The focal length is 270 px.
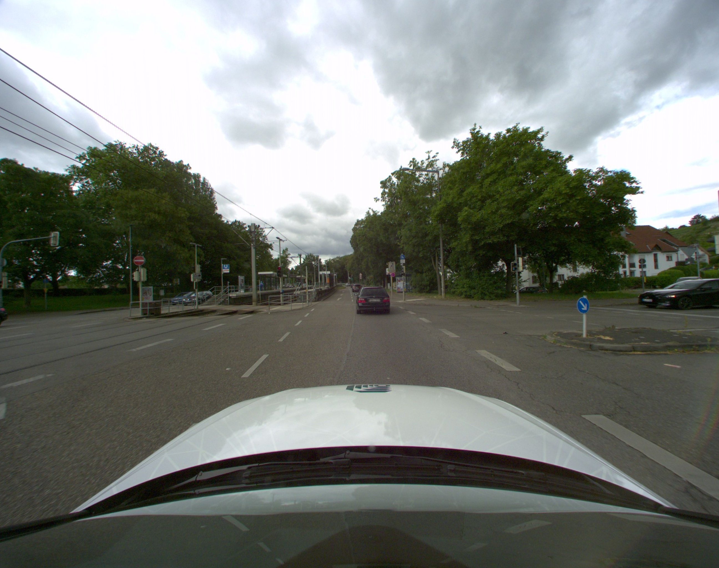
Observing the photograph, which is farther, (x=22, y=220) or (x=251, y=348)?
(x=22, y=220)

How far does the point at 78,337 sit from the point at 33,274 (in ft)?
117

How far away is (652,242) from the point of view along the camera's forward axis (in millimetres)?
47290

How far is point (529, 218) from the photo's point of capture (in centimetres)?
1664

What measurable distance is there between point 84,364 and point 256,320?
6825mm

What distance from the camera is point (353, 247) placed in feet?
168

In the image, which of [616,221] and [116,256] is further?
[116,256]

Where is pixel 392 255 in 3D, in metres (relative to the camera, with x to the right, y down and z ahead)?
(5.08, -4.34, 41.03)

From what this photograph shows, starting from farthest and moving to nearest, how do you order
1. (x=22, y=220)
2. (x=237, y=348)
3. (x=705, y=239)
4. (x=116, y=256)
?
(x=116, y=256) > (x=22, y=220) > (x=705, y=239) > (x=237, y=348)

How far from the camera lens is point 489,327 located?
9.09 m

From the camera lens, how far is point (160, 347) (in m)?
6.88

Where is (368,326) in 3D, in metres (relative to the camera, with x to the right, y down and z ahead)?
(0.34, 1.51, 9.65)

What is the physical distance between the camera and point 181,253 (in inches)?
1510

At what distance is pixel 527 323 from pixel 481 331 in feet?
9.27

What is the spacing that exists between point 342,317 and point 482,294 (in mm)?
12852

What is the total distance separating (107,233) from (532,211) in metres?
46.8

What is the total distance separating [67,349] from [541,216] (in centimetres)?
2152

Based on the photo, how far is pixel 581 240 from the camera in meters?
17.3

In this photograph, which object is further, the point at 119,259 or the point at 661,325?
the point at 119,259

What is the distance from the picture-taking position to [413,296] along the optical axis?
88.7 ft

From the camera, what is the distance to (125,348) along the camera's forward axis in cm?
682

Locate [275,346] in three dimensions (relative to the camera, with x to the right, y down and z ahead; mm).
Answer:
(-2070, 1536, 6719)

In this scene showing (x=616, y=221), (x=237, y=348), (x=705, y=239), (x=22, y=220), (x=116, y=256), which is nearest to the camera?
(x=237, y=348)
